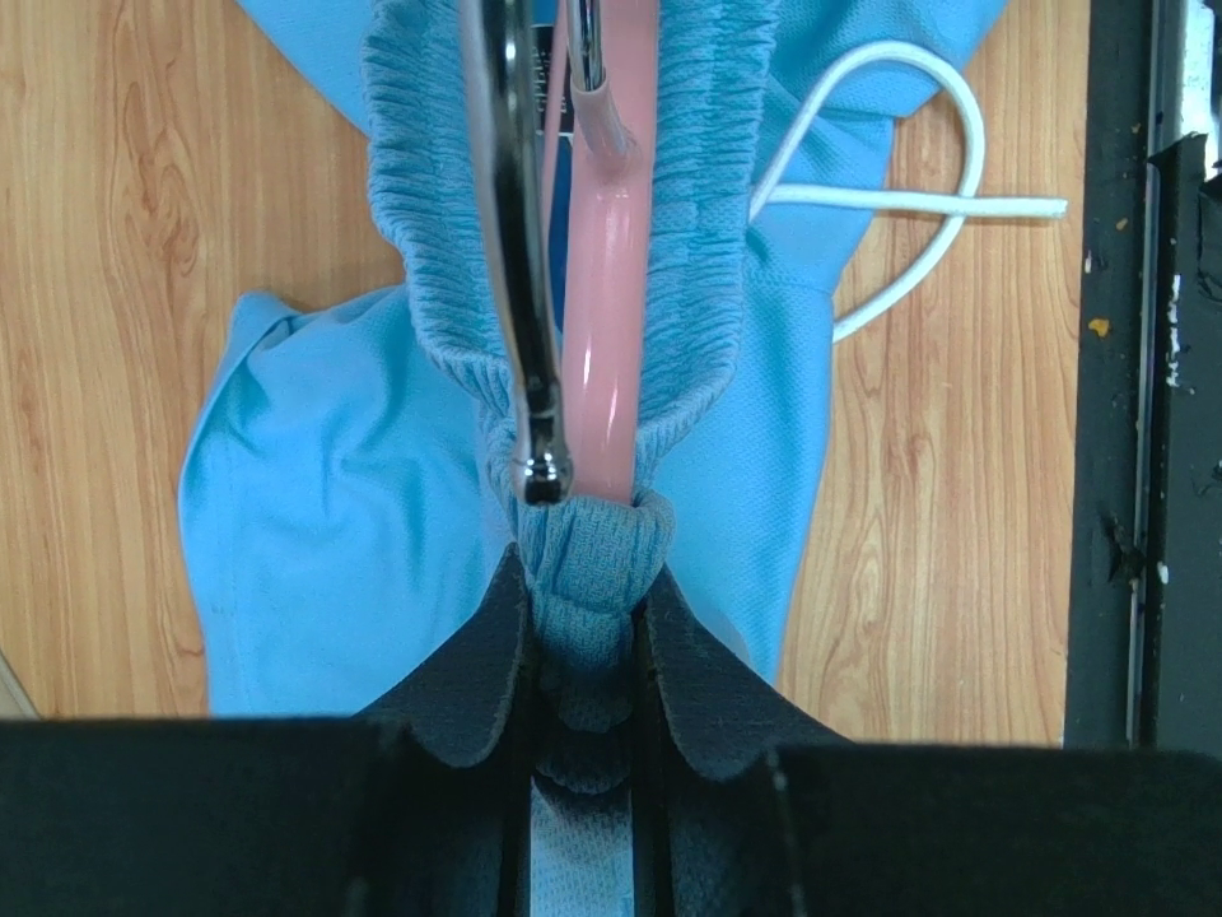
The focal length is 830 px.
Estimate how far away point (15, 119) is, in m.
0.358
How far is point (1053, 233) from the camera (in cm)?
30.1
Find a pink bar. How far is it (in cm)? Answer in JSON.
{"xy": [611, 199], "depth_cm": 11.3}
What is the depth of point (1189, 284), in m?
0.295
